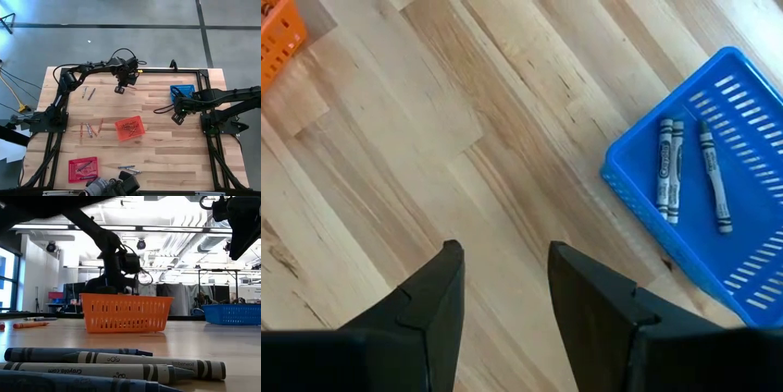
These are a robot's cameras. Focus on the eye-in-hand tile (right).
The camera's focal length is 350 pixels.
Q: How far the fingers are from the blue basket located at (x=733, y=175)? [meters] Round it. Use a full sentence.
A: The blue basket located at (x=733, y=175) is located 0.25 meters from the end effector's fingertips.
